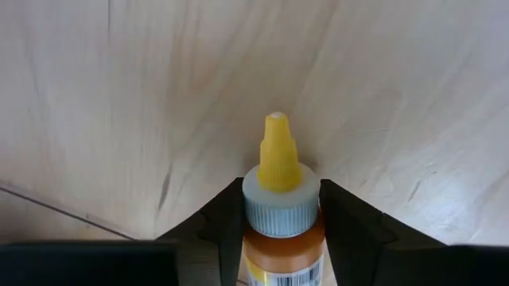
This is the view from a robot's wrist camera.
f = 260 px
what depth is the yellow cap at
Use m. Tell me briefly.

0.086 meters.

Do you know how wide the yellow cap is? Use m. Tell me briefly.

Something like 0.012 meters.

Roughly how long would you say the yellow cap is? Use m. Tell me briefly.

Around 0.027 meters, longest side.

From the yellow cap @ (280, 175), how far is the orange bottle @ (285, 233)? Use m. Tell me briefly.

approx 0.020 meters

